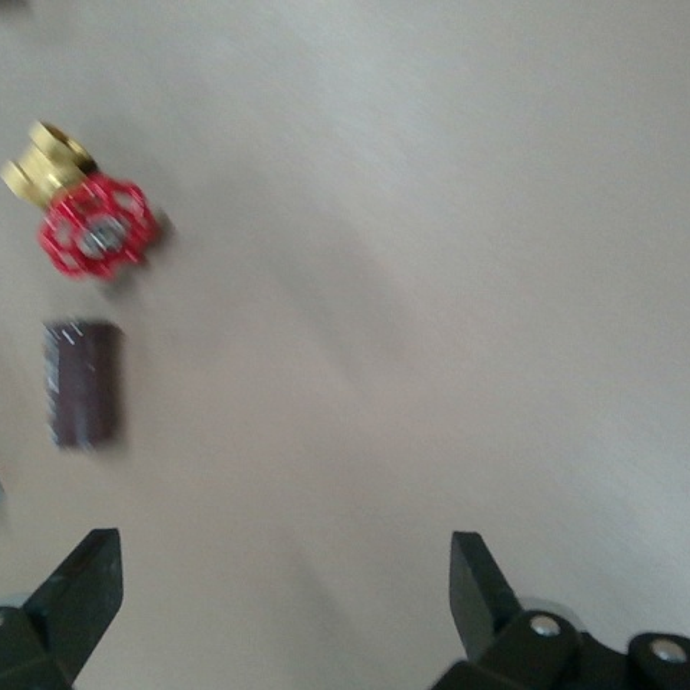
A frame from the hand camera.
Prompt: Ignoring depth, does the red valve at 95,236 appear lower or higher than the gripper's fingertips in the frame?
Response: Higher

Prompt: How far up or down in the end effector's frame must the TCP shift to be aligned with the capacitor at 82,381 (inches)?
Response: 1.5 in up

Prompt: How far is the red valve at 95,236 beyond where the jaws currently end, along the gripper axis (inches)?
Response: 3.4 in

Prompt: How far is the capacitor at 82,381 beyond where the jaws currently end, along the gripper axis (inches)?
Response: 4.1 in

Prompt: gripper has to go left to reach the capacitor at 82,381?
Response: Yes

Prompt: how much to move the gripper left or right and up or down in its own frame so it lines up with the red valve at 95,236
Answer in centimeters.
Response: 8.8 cm to the left / 10.5 cm up

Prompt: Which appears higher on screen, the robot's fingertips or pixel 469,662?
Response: The robot's fingertips

